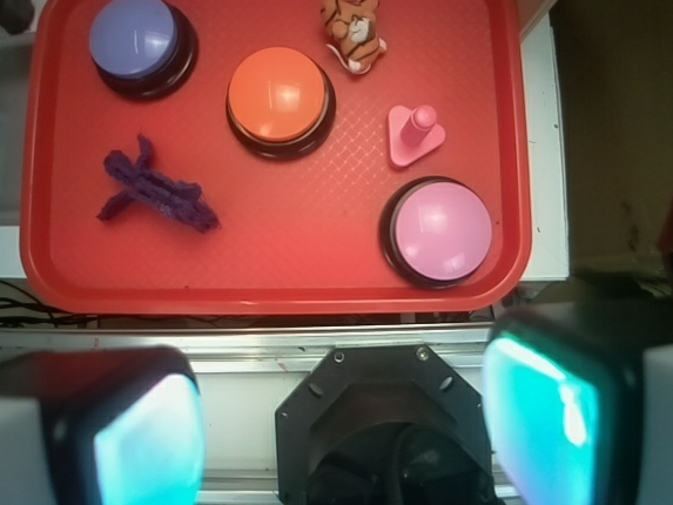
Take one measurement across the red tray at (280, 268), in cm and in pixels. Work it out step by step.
Actual span ≈ 39.9 cm
Edges: (26, 135), (525, 127)
Apparent span = √((525 - 26)² + (135 - 127)²) = 499 px
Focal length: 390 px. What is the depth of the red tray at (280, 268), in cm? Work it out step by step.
Depth = focal length × actual span / apparent span = 390 × 39.9 / 499 = 31.2 cm
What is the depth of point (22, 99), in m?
0.308
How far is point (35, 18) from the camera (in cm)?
31.5
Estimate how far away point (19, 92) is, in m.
0.309
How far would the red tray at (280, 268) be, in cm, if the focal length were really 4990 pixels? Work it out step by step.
Depth = focal length × actual span / apparent span = 4990 × 39.9 / 499 = 399.0 cm
